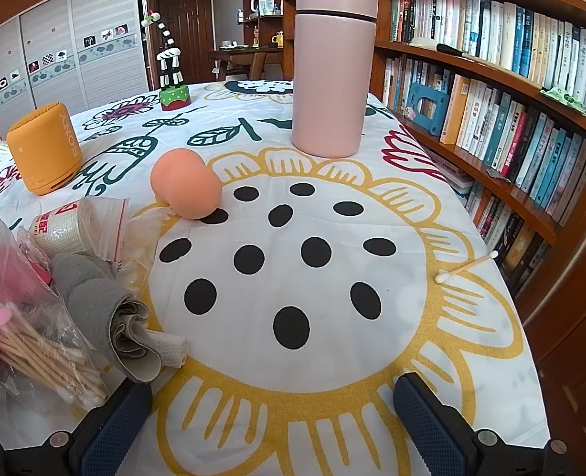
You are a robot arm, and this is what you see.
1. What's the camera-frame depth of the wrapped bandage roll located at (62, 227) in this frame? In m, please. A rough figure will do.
Roughly 0.13 m from the viewpoint.
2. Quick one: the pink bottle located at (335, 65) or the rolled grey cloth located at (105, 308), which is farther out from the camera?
The pink bottle, by depth.
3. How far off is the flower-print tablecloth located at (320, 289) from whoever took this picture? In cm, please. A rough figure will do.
I'd say 14 cm.
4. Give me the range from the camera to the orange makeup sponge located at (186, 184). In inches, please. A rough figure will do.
About 6 in from the camera.
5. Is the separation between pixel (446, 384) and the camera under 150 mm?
yes
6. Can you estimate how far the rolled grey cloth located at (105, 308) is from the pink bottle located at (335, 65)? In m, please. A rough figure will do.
It's about 0.22 m.
